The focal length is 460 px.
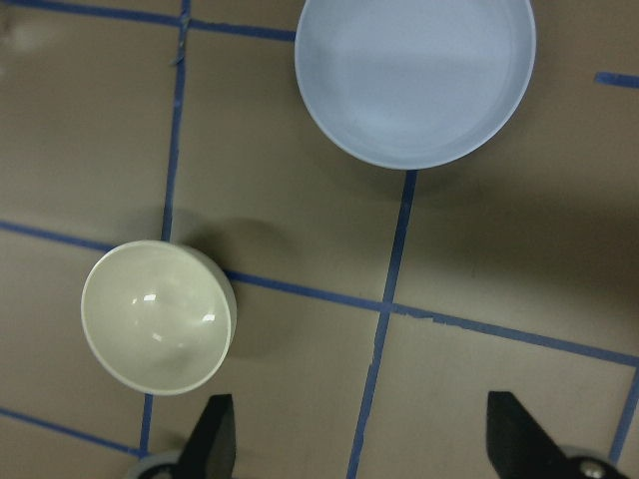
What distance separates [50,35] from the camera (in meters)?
0.474

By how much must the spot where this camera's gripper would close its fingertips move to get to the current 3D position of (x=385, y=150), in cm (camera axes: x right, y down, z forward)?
(4.5, -14.0, 26.0)

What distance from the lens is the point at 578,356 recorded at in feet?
1.405

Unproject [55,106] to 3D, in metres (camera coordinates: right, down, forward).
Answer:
(-0.280, -0.142, 0.485)

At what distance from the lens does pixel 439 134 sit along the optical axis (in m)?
0.418

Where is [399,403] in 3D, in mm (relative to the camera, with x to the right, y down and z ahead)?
(78, 164, 467)

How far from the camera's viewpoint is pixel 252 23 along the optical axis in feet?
1.433

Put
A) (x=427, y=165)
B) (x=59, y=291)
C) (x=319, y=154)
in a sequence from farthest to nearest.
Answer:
(x=59, y=291)
(x=319, y=154)
(x=427, y=165)

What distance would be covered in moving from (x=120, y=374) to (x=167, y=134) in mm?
240

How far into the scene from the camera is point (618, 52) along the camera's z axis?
1.264 ft

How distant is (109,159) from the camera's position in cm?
48.3

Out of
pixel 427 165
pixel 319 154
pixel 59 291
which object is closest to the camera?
pixel 427 165

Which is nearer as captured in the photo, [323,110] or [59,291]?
[323,110]

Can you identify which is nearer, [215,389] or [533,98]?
[533,98]

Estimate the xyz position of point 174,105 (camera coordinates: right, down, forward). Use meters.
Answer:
(-0.148, -0.136, 0.462)

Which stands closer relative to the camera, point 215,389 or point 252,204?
point 252,204

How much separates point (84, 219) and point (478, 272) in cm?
41.2

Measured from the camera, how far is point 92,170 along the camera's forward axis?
0.489 m

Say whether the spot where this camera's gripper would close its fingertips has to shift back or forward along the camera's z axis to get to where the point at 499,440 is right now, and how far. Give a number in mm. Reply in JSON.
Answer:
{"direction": "back", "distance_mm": 24}

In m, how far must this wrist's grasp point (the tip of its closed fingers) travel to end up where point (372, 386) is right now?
0.324

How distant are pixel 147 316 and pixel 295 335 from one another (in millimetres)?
155

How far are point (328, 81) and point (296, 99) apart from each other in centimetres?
3.6

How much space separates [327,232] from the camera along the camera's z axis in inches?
17.86

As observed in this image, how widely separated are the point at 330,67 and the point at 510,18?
0.157m

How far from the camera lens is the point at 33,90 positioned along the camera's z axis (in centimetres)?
48.7

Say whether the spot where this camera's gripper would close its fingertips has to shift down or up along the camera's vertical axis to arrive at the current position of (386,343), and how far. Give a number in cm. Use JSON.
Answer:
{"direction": "down", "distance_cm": 4.4}

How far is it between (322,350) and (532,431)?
36.2cm
